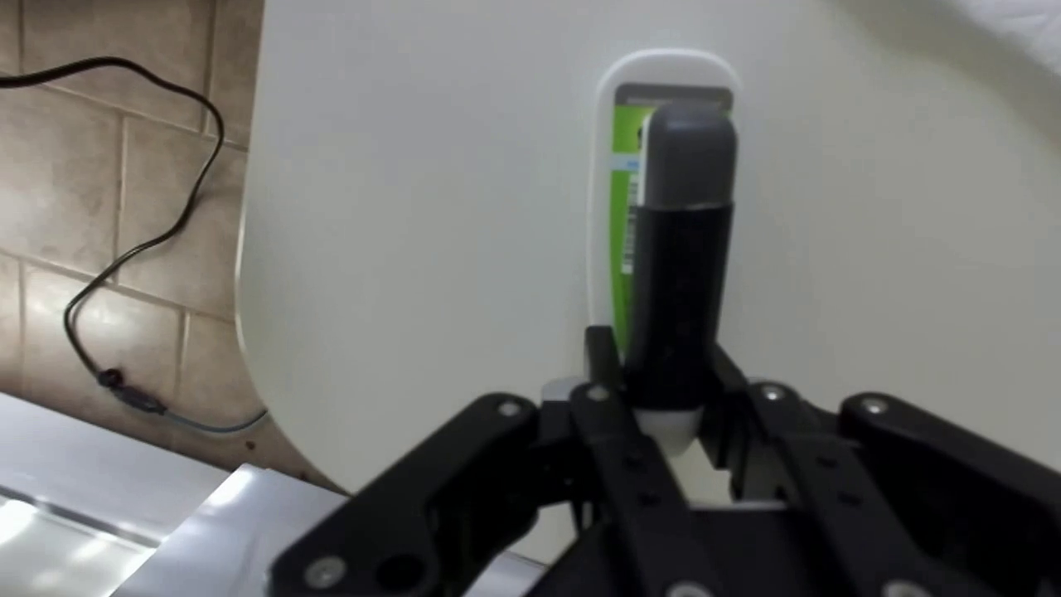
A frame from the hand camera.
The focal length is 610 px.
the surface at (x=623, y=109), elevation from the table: 2.3 centimeters
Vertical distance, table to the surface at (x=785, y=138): 0.0 centimeters
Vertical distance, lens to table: 19.7 centimeters
